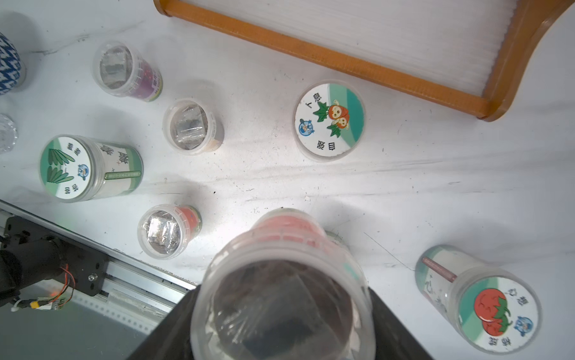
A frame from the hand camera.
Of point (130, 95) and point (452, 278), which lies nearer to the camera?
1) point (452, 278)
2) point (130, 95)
1

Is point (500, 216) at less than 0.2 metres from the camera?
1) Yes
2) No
2

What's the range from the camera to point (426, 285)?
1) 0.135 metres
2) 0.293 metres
2

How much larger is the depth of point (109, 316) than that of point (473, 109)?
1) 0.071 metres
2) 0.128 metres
1

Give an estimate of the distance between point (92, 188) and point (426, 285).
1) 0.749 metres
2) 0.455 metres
2

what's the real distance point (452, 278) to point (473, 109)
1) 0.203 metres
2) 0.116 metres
1

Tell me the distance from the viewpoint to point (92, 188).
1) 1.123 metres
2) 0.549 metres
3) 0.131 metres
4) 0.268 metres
4

